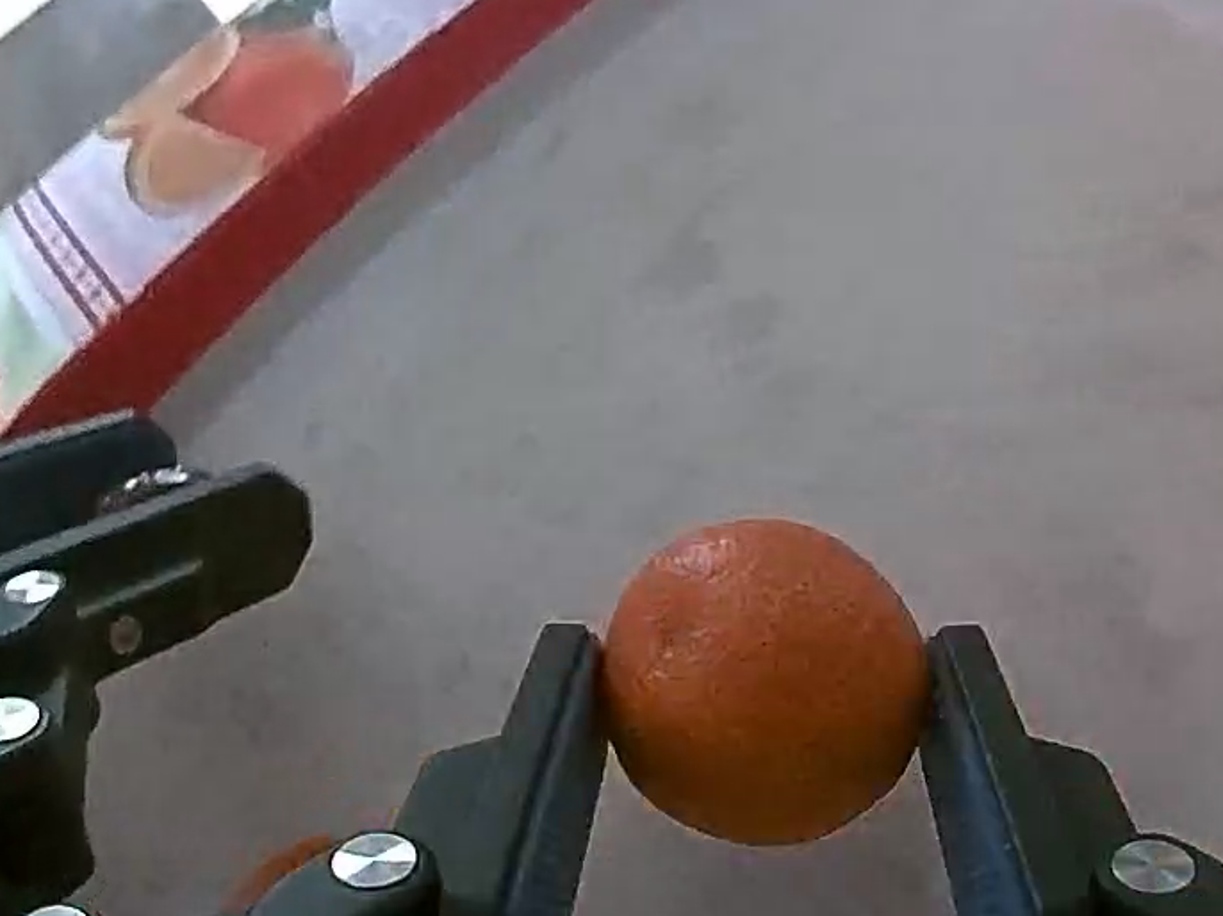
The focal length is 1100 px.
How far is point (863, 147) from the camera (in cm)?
20.6
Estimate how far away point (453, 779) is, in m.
0.09
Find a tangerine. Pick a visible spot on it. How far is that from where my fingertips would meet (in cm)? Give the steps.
Where the fingertips would meet: at (758, 676), depth ≈ 12.9 cm
Tangerine: at (762, 669), depth ≈ 10.5 cm
Forward = object depth − fingertip depth = 10.5 − 12.9 = -2.4 cm
Right of the fingertips ≈ 0.0 cm
Down from the fingertips ≈ -0.8 cm
Total distance = √(forward² + right² + down²) = √((-2.4)² + 0.0² + (-0.8)²) = 2.5 cm
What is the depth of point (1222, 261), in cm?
17.8
